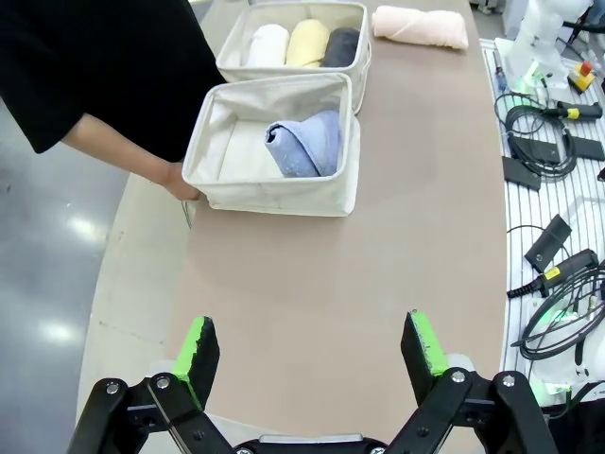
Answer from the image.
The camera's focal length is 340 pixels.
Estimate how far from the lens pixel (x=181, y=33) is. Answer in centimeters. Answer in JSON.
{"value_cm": 61.0}
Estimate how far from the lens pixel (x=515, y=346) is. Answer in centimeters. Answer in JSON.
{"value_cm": 58.9}
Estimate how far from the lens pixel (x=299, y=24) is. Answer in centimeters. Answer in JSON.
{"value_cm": 68.3}
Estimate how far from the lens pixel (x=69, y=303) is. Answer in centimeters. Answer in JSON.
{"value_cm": 167.0}
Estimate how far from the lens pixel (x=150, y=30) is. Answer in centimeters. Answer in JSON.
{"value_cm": 53.3}
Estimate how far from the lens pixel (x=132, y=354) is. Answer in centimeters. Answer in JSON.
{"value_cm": 148.7}
